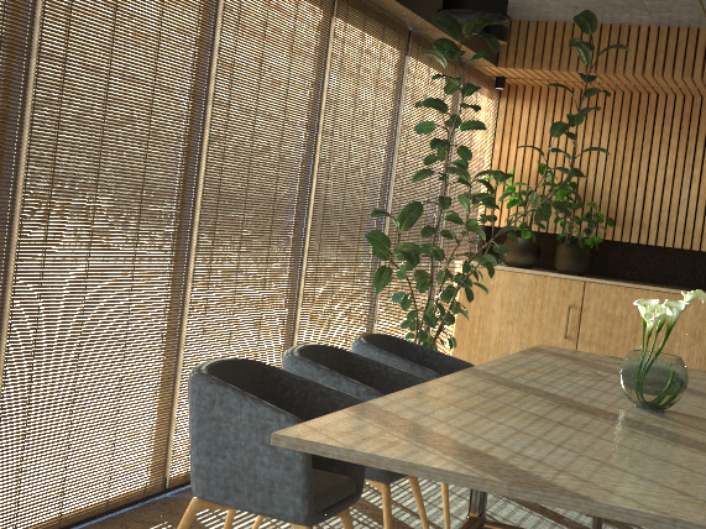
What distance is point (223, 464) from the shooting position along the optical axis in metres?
4.32

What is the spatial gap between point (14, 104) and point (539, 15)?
6.18 m

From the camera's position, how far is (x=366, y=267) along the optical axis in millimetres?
8210

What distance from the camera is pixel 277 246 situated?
6.73 metres

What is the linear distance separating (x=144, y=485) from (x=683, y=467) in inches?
117

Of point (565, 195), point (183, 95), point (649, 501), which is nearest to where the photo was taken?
point (649, 501)

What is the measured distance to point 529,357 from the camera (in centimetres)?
624

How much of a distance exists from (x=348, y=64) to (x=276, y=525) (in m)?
3.25

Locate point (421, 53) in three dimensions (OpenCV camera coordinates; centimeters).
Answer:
(53, -164, 853)

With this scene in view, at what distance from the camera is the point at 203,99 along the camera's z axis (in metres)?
5.74

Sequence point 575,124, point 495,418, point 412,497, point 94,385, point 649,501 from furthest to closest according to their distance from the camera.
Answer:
1. point 575,124
2. point 412,497
3. point 94,385
4. point 495,418
5. point 649,501

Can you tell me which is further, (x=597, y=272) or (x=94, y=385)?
(x=597, y=272)

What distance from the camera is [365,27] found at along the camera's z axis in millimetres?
7578

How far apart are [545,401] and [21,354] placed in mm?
2230

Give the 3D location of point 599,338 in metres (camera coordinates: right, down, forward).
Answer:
(2.24, 0.67, 10.11)

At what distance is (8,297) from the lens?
14.7 feet

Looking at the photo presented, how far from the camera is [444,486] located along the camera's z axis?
5913mm

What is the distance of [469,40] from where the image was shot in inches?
356

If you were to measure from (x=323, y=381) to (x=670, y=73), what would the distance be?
5532mm

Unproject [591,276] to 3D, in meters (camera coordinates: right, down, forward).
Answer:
(2.30, 0.11, 10.69)

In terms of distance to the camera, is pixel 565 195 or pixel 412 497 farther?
pixel 565 195

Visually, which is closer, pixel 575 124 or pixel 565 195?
pixel 575 124

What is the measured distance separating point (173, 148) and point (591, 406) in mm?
2370
